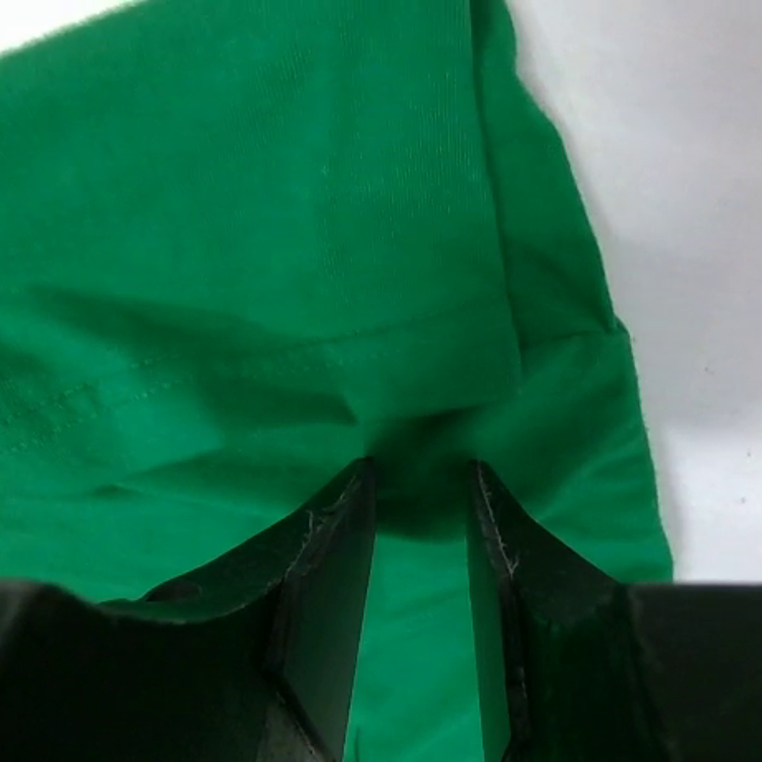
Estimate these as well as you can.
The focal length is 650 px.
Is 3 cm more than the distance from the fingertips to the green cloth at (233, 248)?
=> no
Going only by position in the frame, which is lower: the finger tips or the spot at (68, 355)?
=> the finger tips
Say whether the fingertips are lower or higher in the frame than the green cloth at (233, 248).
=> lower
